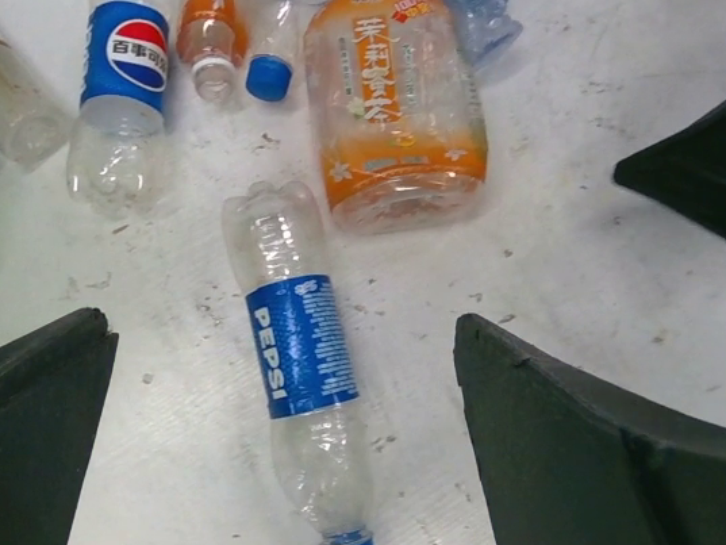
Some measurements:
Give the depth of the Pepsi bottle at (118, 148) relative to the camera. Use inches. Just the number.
15.2

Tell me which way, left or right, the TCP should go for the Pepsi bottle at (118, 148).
left

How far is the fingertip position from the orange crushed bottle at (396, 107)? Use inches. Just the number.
9.6

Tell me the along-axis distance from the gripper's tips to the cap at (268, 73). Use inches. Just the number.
10.4

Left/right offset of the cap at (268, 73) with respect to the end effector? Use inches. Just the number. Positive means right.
-0.8

